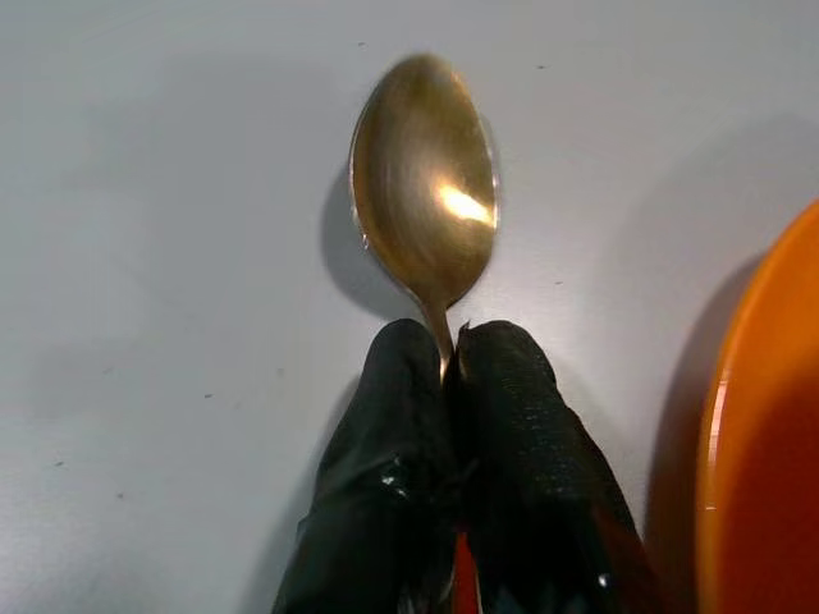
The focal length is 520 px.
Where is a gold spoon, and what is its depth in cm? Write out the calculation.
Location: (425, 172)
Opposite edges: (353, 211), (498, 204)
Span in pixels = sqrt((498 - 353)^2 + (211 - 204)^2) = 145 px
True span ≈ 3.0 cm
Depth = focal length * true span / span in pixels = 520 * 3.0 / 145 = 10.8 cm
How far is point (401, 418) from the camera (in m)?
0.067
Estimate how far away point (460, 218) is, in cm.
10.8
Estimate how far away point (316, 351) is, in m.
0.100
